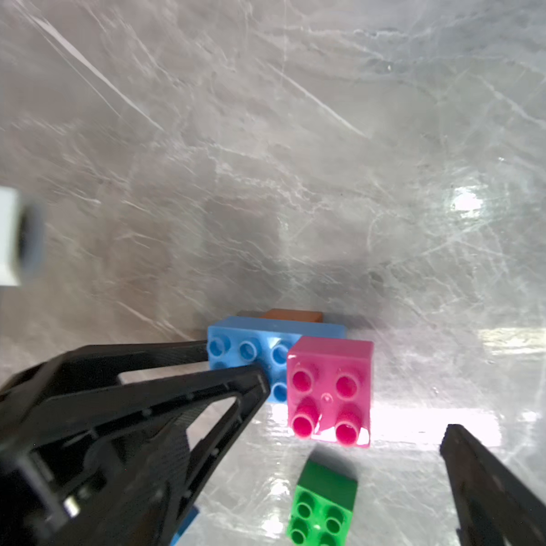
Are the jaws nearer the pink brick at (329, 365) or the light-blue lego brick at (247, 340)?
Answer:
The pink brick
